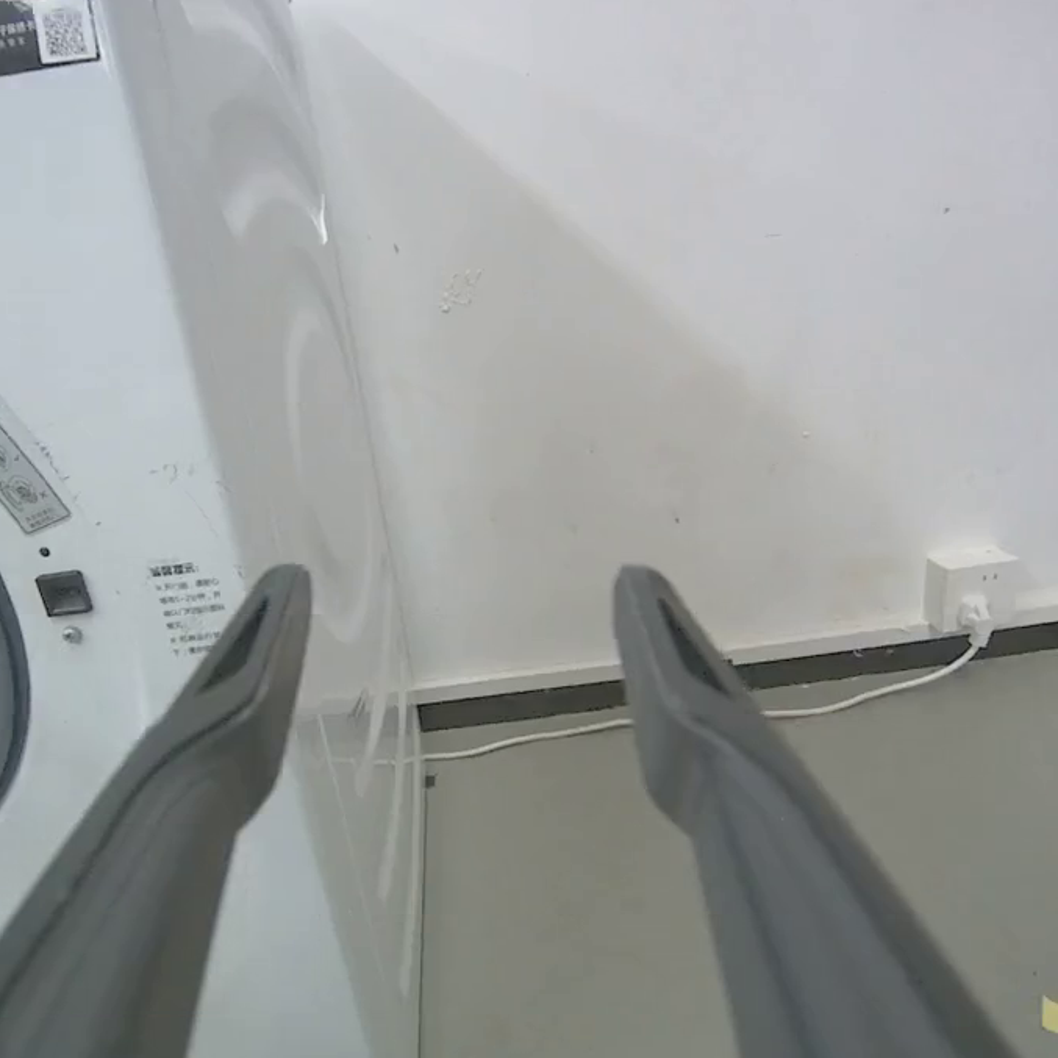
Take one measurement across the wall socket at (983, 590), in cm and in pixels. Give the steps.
Physical size ≈ 10.8 cm
Edges: (925, 590), (1018, 590)
Apparent size = 1018 - 925 = 93 px
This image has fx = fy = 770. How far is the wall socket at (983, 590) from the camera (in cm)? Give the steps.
Depth = focal length · physical size / apparent size = 770 · 10.8 / 93 = 89.4 cm
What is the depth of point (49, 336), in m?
0.31
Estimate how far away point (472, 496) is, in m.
0.91
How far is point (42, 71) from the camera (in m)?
0.28
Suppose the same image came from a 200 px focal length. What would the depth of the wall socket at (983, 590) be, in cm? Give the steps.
Depth = focal length · physical size / apparent size = 200 · 10.8 / 93 = 23.2 cm
